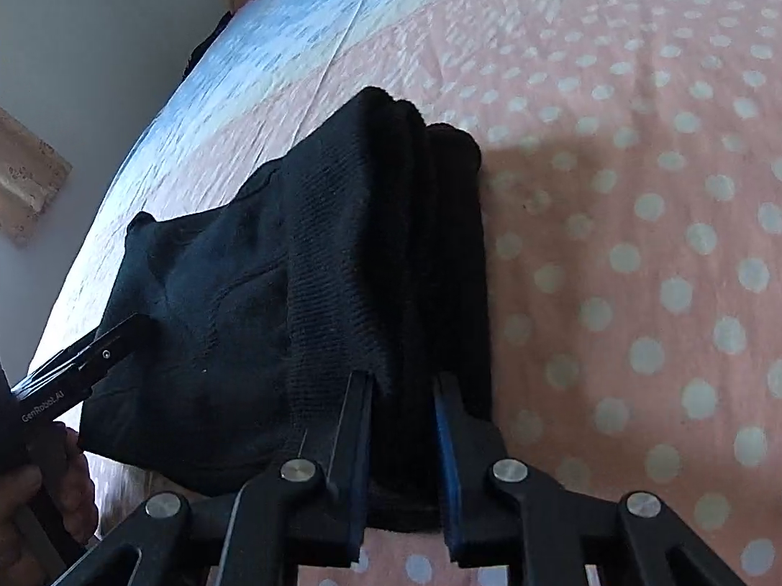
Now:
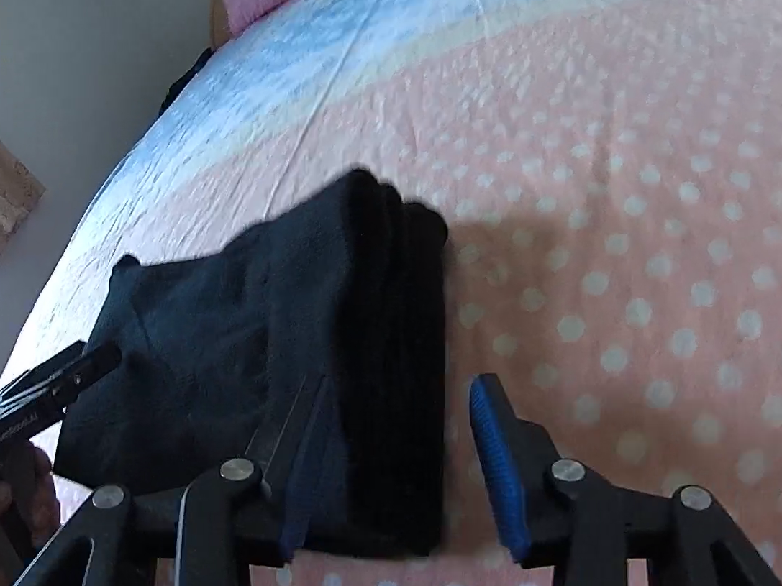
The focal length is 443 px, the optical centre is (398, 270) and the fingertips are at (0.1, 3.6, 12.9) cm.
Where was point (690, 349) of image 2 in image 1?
[762, 281]
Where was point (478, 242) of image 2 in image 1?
[514, 168]
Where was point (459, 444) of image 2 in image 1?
[502, 395]
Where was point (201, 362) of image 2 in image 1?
[218, 318]
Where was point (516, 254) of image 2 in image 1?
[557, 179]
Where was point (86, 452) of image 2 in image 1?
[106, 423]
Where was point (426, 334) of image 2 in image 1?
[461, 269]
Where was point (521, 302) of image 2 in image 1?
[565, 230]
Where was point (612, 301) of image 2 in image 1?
[670, 226]
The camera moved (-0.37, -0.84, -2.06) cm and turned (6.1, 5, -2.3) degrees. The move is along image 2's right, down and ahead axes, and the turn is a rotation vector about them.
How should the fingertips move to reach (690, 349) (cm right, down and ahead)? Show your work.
Same point in image 1: (762, 281)
Lens distortion: too large to triangulate
Estimated depth ≈ 11.7 cm
Right of the camera ≈ 9.3 cm
Down from the camera ≈ 2.5 cm
From the fingertips = (right, down, depth) − fingertips = (9.3, 2.5, 11.7) − (0.1, 3.6, 12.9) = (9.2, -1.1, -1.2) cm
Would closing now pinch that exact spot? no
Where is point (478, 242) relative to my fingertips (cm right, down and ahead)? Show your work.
Same point in image 1: (514, 168)
Lens distortion: too large to triangulate
Estimated depth ≈ 19.1 cm
Right of the camera = (x − centre x) × depth / focal length = (478 − 398) × 19.1 / 443 = 3.4 cm
Down from the camera = (y − centre y) × depth / focal length = (242 − 270) × 19.1 / 443 = -1.2 cm
From the fingertips = (right, down, depth) − fingertips = (3.4, -1.2, 19.1) − (0.1, 3.6, 12.9) = (3.3, -4.8, 6.2) cm
Would closing now pinch that exact spot? no
